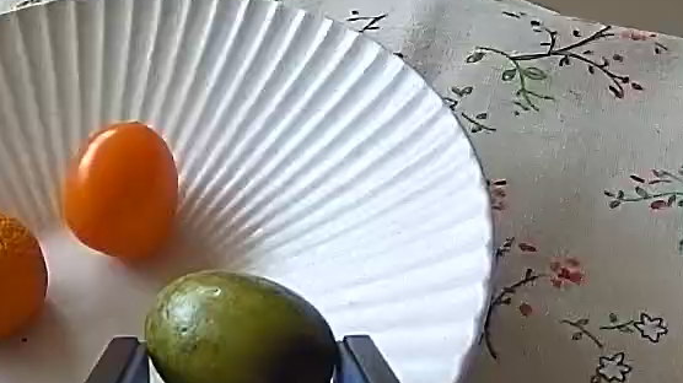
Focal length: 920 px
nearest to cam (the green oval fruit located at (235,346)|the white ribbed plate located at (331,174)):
green oval fruit
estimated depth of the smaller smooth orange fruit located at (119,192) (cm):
24.5
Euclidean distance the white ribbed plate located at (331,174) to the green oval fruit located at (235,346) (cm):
11.9
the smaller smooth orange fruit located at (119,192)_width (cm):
3.2
